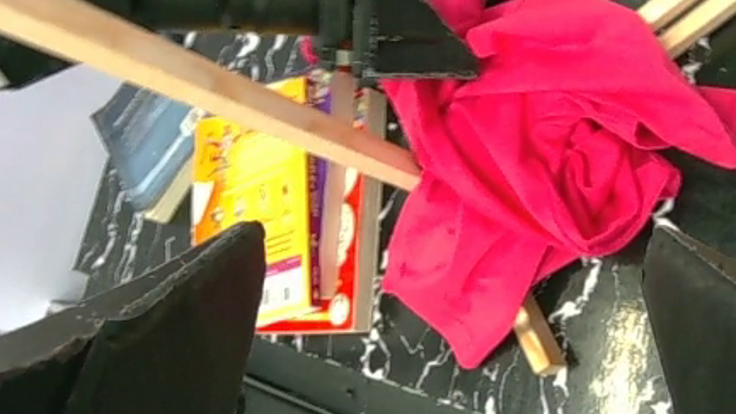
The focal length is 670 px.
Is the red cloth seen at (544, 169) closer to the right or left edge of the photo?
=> right
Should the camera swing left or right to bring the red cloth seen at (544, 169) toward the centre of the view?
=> right
